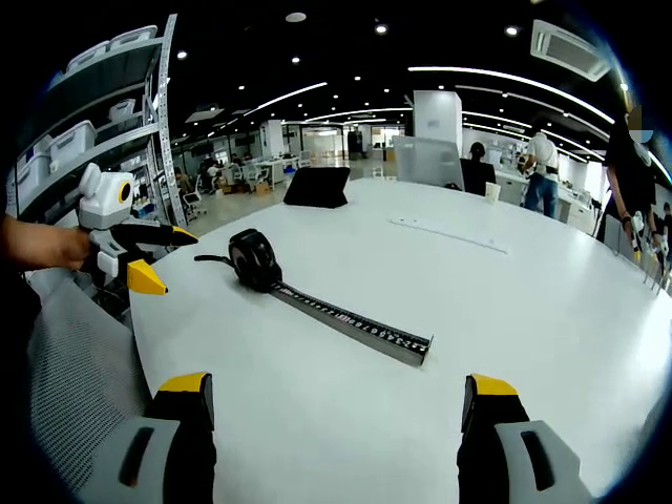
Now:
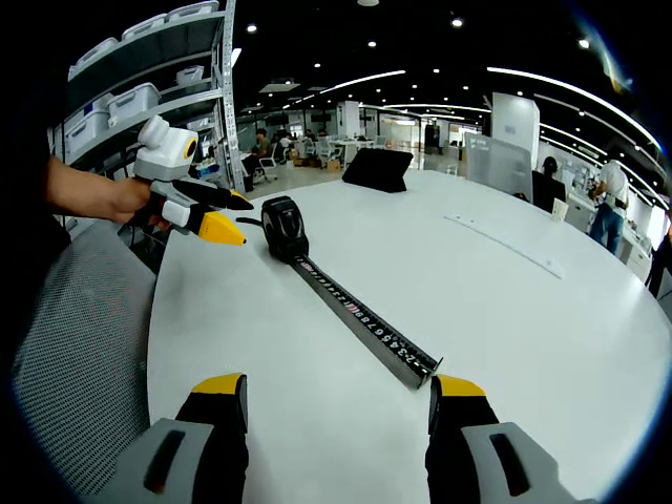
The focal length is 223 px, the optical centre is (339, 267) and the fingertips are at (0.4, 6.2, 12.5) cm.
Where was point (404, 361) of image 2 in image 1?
[404, 347]
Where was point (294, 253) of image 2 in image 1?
[270, 281]
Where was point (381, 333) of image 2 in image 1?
[376, 331]
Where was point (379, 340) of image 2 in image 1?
[377, 337]
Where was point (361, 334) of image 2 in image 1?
[359, 336]
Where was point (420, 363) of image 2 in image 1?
[417, 344]
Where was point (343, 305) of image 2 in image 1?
[335, 317]
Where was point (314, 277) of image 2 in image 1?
[297, 300]
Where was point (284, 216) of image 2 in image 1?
[256, 248]
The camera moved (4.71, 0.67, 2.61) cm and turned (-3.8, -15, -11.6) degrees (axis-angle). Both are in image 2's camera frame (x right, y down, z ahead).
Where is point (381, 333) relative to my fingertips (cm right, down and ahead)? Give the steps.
In image 1: (376, 331)
Lens distortion: small
Without the rotation = (376, 331) rotated by (3.8, 15, 11.6) degrees = (425, 332)
Disparity in x = 425 - 381 = 44 px
Pixels from centre = 425 - 339 = 86 px
Depth = (focal length * move right - pixels from centre * move ahead) / disparity = (223 * 4.71 - 86 * 2.61) / 44 = (1050.33 - 224.46) / 44 = 825.87 / 44 = 18.8 cm
Right of the camera: about 3.7 cm
Down from the camera: about 5.8 cm
From the fingertips = (right, down, depth) - fingertips = (3.7, 5.8, 18.8) - (0.4, 6.2, 12.5) = (3.3, -0.4, 6.3) cm
Between the fingers? no
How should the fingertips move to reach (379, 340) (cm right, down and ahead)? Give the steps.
In image 1: (377, 337)
Lens distortion: small
Without the rotation = (377, 337) rotated by (3.8, 15, 11.6) degrees = (425, 338)
Disparity in x = 425 - 379 = 46 px
Pixels from centre = 425 - 339 = 86 px
Depth = (focal length * move right - pixels from centre * move ahead) / disparity = (223 * 4.71 - 86 * 2.61) / 46 = (1050.33 - 224.46) / 46 = 825.87 / 46 = 18.0 cm
Right of the camera: about 3.4 cm
Down from the camera: about 6.2 cm
From the fingertips = (right, down, depth) - fingertips = (3.4, 6.2, 18.0) - (0.4, 6.2, 12.5) = (3.0, 0.0, 5.5) cm
Between the fingers? no
